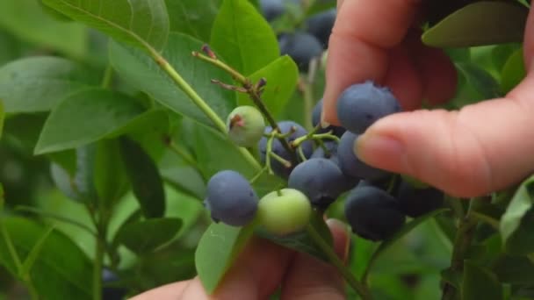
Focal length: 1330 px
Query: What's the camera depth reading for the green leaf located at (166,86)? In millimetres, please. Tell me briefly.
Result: 354 millimeters from the camera.
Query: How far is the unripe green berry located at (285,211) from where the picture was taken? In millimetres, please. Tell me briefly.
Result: About 309 millimeters from the camera.
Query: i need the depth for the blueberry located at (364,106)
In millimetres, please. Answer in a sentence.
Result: The blueberry located at (364,106) sits about 299 millimeters away.
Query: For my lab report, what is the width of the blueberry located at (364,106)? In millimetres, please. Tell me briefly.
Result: Around 14 millimeters across.
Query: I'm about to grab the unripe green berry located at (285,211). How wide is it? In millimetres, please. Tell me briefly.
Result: 13 millimeters
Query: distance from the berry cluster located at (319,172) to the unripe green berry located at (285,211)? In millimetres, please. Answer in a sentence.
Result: The distance is about 16 millimeters.
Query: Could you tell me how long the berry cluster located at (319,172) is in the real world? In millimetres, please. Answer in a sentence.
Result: I'd guess 56 millimeters.
